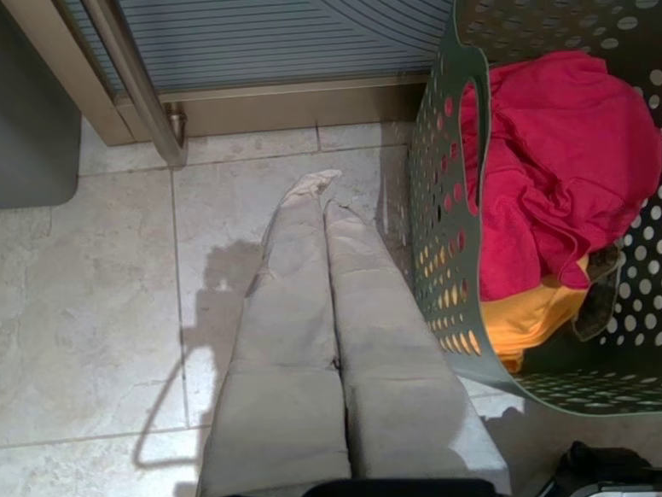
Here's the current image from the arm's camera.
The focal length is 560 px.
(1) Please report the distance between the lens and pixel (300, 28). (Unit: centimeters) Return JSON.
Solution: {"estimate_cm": 55.3}
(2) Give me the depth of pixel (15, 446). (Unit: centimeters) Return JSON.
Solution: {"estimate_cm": 63.9}
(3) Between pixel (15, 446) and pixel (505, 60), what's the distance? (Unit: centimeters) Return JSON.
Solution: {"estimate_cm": 73.3}
